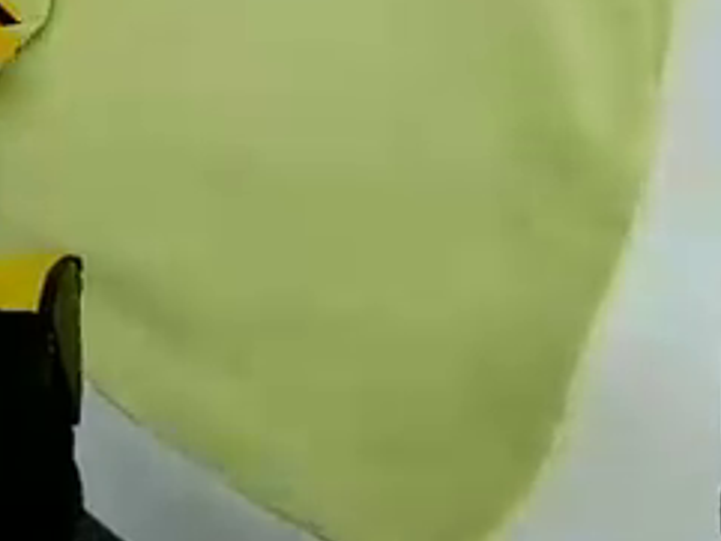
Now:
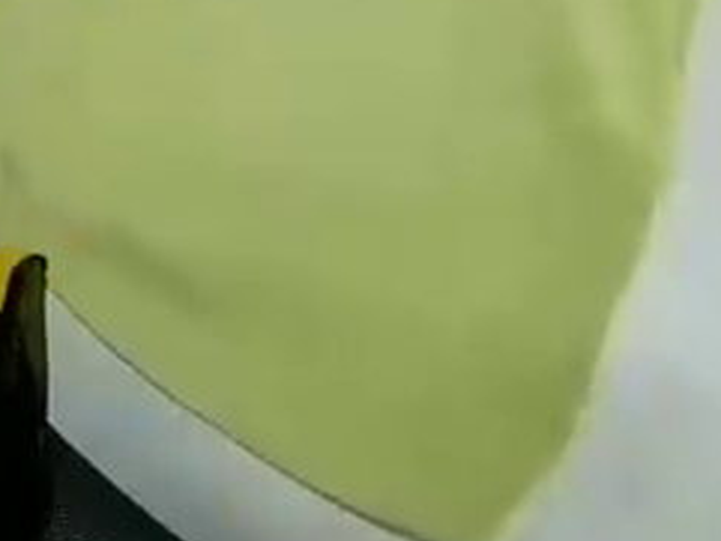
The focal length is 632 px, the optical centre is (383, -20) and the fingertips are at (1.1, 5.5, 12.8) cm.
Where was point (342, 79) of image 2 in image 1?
[310, 87]
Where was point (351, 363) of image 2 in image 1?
[327, 389]
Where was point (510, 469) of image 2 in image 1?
[486, 495]
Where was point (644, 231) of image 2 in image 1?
[623, 241]
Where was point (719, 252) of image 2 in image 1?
[697, 261]
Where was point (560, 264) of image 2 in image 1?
[535, 278]
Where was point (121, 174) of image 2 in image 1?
[90, 191]
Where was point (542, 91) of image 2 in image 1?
[519, 94]
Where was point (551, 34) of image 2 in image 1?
[528, 35]
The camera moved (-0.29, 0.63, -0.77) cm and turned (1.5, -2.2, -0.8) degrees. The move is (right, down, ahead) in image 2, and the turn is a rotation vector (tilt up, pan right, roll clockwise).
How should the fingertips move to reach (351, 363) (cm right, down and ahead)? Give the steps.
Match in image 1: (327, 389)
Lens distortion: too large to triangulate
Depth ~ 15.1 cm
Right of the camera ~ -0.9 cm
Down from the camera ~ 10.6 cm
From the fingertips = (right, down, depth) - fingertips = (-0.9, 10.6, 15.1) - (1.1, 5.5, 12.8) = (-2.0, 5.1, 2.3) cm
Is that point where the fingertips would close? no
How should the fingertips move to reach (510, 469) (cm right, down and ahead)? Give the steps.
Match in image 1: (486, 495)
Lens distortion: too large to triangulate
Depth ~ 12.2 cm
Right of the camera ~ 3.2 cm
Down from the camera ~ 12.4 cm
From the fingertips = (right, down, depth) - fingertips = (3.2, 12.4, 12.2) - (1.1, 5.5, 12.8) = (2.1, 6.9, -0.6) cm
Is that point where the fingertips would close? no
